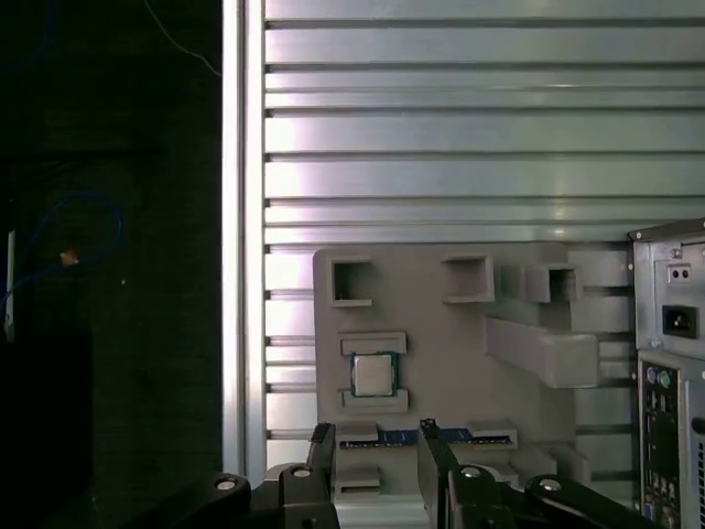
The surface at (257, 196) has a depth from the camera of 380 mm.
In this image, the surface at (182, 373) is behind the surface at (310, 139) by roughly 854 mm.
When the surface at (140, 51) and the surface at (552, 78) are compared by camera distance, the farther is the surface at (140, 51).
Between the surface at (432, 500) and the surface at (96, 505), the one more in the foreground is the surface at (432, 500).
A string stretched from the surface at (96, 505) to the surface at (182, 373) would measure 446 mm.
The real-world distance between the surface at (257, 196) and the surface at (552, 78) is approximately 283 mm.
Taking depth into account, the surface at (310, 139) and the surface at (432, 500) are 325 mm apart.
